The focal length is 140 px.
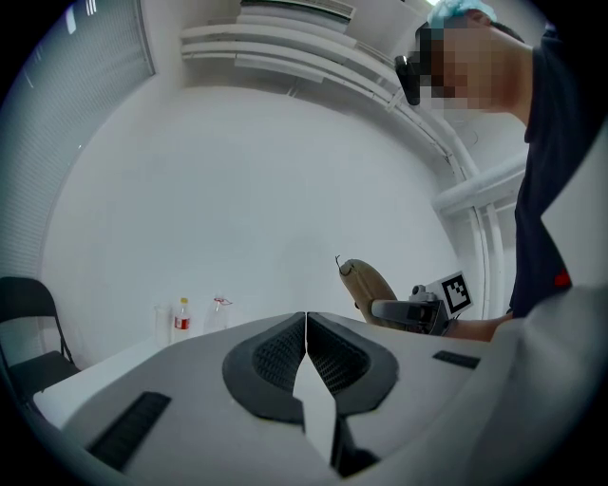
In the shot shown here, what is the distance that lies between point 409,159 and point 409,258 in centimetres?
118.5

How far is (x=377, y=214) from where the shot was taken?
913 mm

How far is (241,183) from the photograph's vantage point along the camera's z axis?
0.695 metres

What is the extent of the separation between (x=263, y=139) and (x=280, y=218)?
582 millimetres

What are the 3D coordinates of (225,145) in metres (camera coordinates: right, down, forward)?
(-0.486, -0.595, 0.717)

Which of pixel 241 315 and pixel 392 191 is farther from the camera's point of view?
pixel 392 191

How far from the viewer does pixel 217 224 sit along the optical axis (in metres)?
0.617

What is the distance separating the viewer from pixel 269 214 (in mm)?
699

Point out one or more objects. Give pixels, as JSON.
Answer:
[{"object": "glasses case", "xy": [370, 290]}]

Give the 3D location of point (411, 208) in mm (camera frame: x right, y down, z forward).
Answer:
(934, -297, 1066)

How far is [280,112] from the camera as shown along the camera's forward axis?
2.966ft

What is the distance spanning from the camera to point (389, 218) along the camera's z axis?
0.941 meters

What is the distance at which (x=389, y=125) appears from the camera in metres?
1.372

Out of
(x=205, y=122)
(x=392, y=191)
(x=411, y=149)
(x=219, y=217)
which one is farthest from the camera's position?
(x=411, y=149)

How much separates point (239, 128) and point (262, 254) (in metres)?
0.876

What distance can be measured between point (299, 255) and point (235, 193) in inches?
18.23

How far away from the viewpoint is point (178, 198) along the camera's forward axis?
0.579 m

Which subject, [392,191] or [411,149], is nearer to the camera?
[392,191]
